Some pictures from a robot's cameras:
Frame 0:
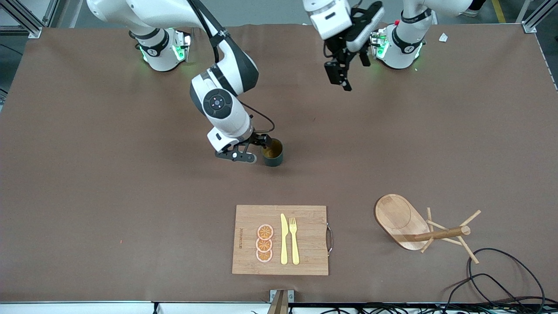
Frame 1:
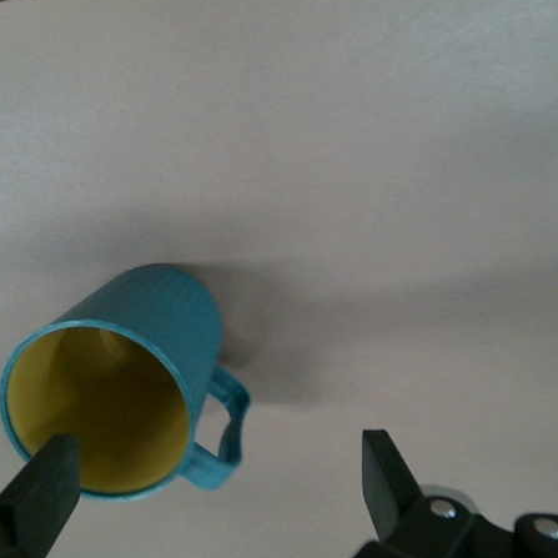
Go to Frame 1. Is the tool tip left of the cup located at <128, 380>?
no
